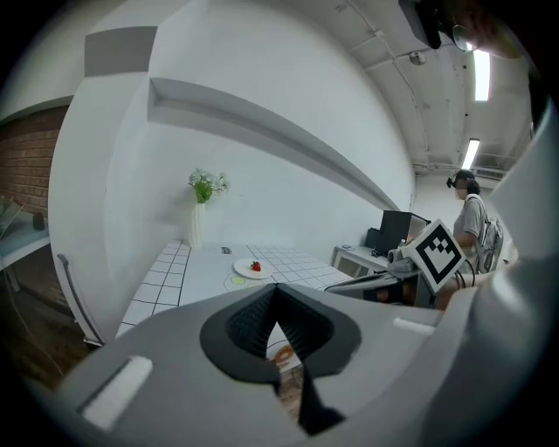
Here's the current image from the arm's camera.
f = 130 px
> Range to the surface at <281, 223>?
Estimated at 0.857 meters.
> Depth of the surface at <387, 188> from the viewer?
I'd say 1.354 meters.
> Please tell me whether the surface at <282, 285> or the surface at <296, 236> is farther from the camera.
The surface at <296, 236> is the more distant one.
> Looking at this photo, what's the depth of the surface at <273, 185>?
Around 0.781 meters.
> Between the surface at <351, 119> and the surface at <322, 280>, which is at greater depth?
It's the surface at <351, 119>.
> How far from the surface at <273, 185> is the surface at <282, 285>?
Looks like 0.736 meters.
